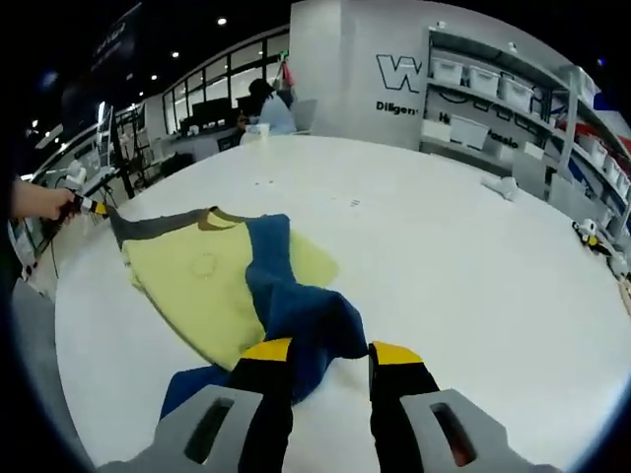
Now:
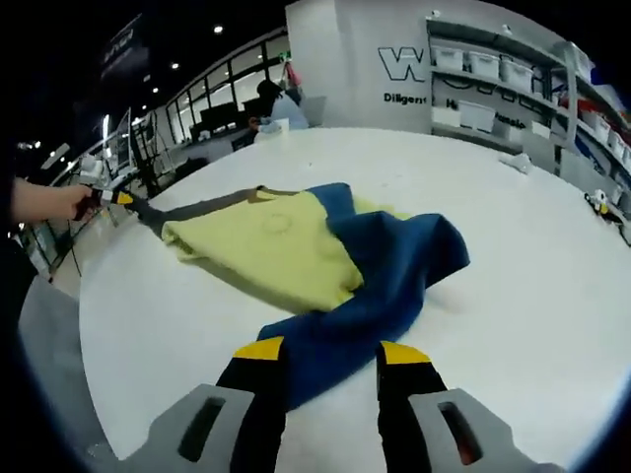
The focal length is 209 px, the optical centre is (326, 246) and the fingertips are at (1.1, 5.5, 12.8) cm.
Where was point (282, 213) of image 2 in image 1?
[212, 252]
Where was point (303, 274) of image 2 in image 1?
[212, 326]
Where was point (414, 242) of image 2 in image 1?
[305, 317]
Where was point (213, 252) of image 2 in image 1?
[148, 286]
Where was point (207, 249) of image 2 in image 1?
[145, 282]
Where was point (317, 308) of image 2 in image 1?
[219, 365]
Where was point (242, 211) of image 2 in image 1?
[181, 242]
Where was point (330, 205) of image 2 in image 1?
[259, 246]
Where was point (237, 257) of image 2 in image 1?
[164, 297]
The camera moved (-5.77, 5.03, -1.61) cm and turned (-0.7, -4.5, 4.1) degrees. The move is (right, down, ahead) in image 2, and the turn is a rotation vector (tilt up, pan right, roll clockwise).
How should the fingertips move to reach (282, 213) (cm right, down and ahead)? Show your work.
Match in image 1: (212, 252)
Lens distortion: too large to triangulate
Estimated depth: about 24.4 cm
Right of the camera: about -5.3 cm
Down from the camera: about -4.0 cm
Offset = (right, down, depth) - fingertips = (-5.3, -4.0, 24.4) - (1.1, 5.5, 12.8) = (-6.4, -9.5, 11.6) cm
Between the fingers? no
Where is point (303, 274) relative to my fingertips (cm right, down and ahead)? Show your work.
Match in image 1: (212, 326)
Lens distortion: too large to triangulate
Estimated depth: about 17.9 cm
Right of the camera = (x - centre x) * depth / focal length = (303 - 326) * 17.9 / 209 = -2.0 cm
Down from the camera = (y - centre y) * depth / focal length = (274 - 246) * 17.9 / 209 = 2.4 cm
Offset = (right, down, depth) - fingertips = (-2.0, 2.4, 17.9) - (1.1, 5.5, 12.8) = (-3.1, -3.1, 5.1) cm
Between the fingers? no
